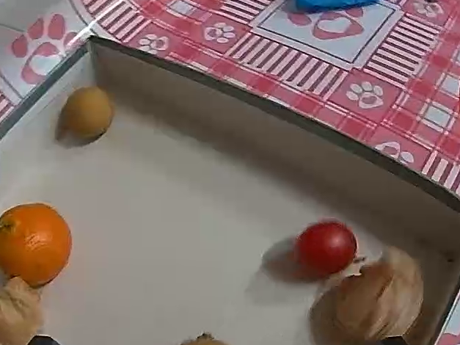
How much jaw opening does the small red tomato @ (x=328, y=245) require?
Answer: Roughly 2.3 cm.
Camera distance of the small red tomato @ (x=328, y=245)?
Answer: Roughly 16.4 cm.
